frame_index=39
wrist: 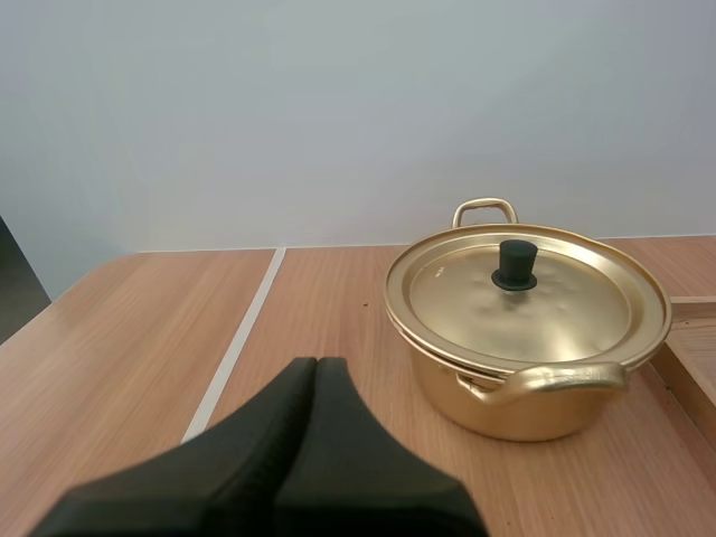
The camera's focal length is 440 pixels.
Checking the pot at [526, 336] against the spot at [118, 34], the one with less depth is the pot at [526, 336].
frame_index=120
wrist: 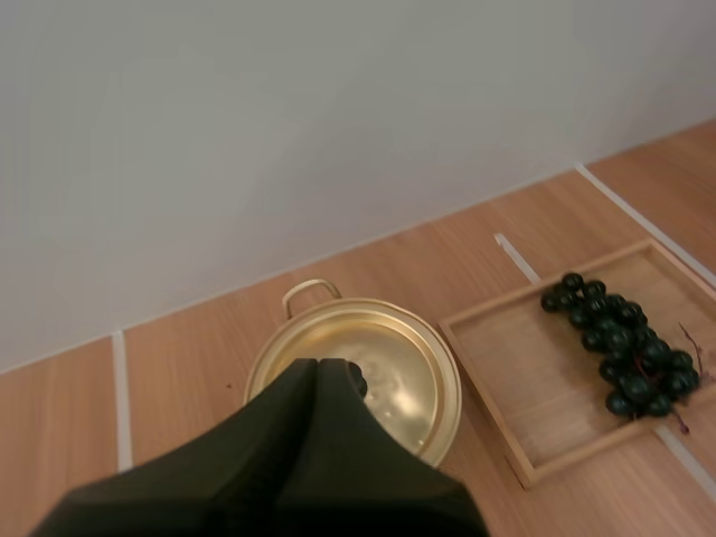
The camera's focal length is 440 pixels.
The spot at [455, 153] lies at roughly 48.9 cm from the camera.
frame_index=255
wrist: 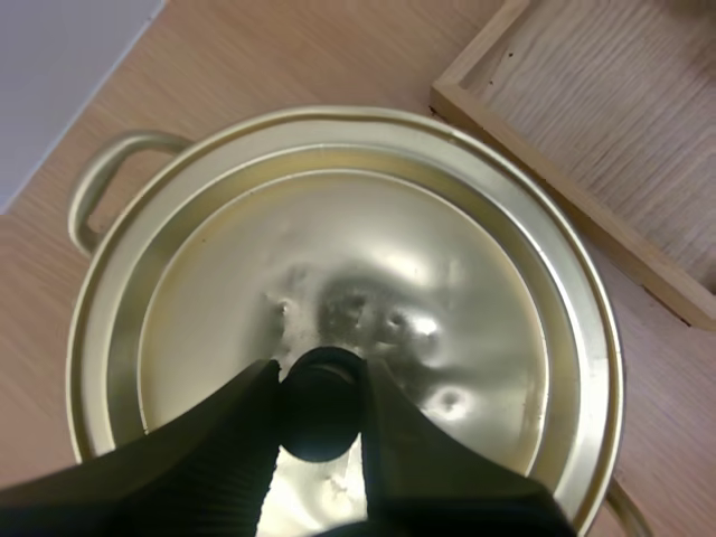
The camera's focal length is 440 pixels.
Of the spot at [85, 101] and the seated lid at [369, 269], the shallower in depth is the seated lid at [369, 269].
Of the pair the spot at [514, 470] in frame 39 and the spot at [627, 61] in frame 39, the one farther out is the spot at [627, 61] in frame 39.
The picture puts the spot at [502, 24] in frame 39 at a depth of 37.9 cm.
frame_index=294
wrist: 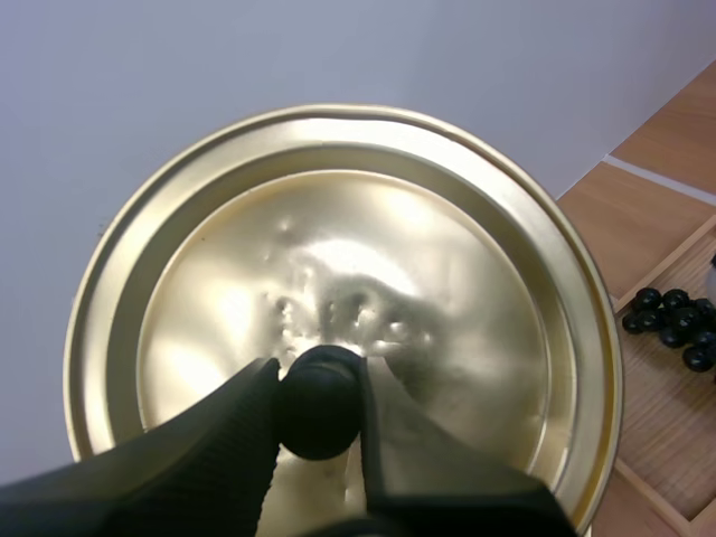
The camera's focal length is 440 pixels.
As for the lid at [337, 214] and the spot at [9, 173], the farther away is the spot at [9, 173].
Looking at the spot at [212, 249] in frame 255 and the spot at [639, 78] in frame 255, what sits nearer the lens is the spot at [212, 249] in frame 255.
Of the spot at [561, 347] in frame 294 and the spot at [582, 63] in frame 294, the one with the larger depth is the spot at [582, 63] in frame 294.
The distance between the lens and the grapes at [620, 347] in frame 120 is 35.9 cm.
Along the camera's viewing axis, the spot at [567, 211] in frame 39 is 46.6 cm out.
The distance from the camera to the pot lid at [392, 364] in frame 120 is 35.6 cm.
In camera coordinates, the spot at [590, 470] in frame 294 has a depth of 12.7 cm.
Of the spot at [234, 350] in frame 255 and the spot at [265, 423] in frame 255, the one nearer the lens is the spot at [265, 423] in frame 255.
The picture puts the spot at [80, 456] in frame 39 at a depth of 27.3 cm.
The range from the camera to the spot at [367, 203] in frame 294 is 14.4 cm.
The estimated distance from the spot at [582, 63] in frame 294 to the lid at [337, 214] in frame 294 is 42.7 cm.
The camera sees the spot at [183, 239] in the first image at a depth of 52.0 cm.
